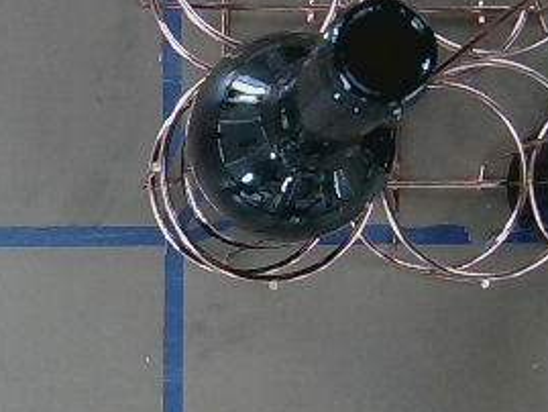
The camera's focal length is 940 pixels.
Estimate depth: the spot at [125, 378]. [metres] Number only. 0.467
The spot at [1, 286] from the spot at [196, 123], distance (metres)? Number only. 0.186
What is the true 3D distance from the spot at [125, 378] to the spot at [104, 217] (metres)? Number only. 0.082
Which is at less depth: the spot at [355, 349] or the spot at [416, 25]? spot at [416, 25]
